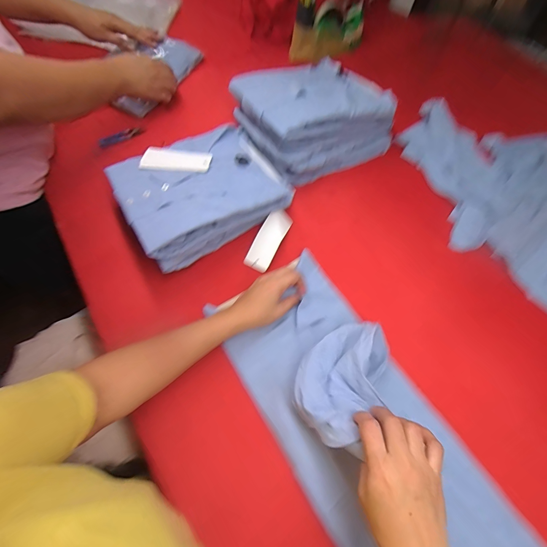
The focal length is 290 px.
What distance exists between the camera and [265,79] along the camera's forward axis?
0.570m

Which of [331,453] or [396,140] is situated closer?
[331,453]

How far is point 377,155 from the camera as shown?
614 millimetres

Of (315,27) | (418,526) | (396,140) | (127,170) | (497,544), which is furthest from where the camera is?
(315,27)

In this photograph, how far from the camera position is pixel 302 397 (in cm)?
35.2

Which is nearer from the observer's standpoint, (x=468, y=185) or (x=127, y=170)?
(x=127, y=170)

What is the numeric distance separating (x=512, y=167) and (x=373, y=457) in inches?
24.55

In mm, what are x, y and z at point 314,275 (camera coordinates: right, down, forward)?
(70, 4, 497)

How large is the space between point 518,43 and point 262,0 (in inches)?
33.56

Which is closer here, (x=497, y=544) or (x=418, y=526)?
(x=418, y=526)

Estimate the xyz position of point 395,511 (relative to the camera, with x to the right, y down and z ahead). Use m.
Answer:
(0.109, 0.213, 0.261)

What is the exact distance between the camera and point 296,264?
508 mm

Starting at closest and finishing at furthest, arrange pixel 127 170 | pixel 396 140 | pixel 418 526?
1. pixel 418 526
2. pixel 127 170
3. pixel 396 140

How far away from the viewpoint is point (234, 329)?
0.426 m

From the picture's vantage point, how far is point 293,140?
50.3 cm

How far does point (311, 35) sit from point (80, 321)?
0.872 metres

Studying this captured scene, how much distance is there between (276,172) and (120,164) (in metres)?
0.288

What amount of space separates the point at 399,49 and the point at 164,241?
92.9 cm

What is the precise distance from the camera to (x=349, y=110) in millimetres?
514

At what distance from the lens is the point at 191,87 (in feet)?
2.410

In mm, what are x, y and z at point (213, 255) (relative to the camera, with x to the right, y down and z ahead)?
(-109, -33, 533)

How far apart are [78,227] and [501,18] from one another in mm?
1583

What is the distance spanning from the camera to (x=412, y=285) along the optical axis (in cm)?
53.4
